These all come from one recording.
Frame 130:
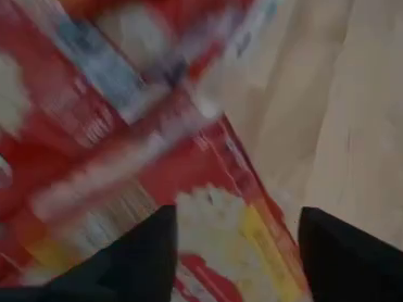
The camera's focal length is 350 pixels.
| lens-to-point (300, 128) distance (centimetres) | 28.3 |
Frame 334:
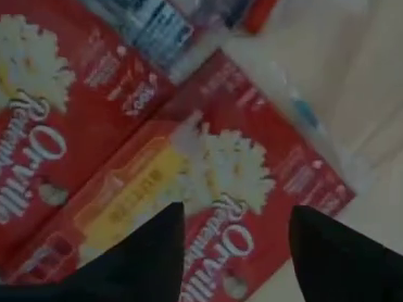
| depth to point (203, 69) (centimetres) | 19.0 |
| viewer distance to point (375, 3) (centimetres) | 21.1 |
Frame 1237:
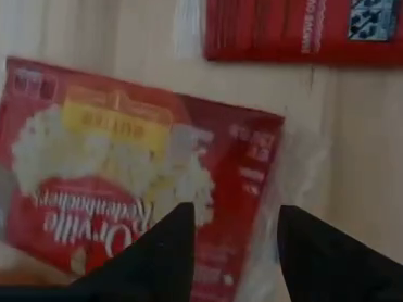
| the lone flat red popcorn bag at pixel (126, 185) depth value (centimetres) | 18.1 |
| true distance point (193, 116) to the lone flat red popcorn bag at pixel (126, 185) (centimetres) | 4.9 |
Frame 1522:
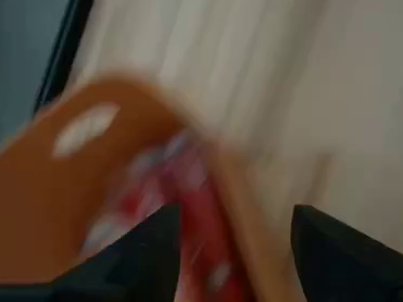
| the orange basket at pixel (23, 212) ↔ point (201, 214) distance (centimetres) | 14.3 |
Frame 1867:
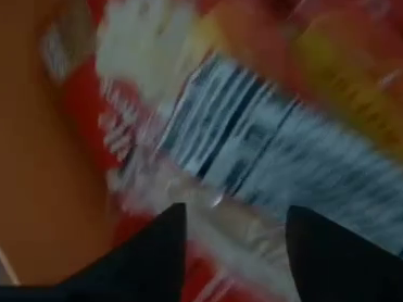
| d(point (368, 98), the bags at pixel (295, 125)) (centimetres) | 3.1 |
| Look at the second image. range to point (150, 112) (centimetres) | 18.9 |
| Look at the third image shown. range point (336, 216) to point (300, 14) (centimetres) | 9.3 |
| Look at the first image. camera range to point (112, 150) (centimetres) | 20.0 |
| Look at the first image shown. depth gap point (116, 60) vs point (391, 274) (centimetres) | 14.2 |
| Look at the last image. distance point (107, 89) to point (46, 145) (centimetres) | 4.0 |
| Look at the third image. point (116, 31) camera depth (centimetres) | 20.6 |
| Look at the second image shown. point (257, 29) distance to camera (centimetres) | 19.5 |
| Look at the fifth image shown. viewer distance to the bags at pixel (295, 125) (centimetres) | 11.9 |
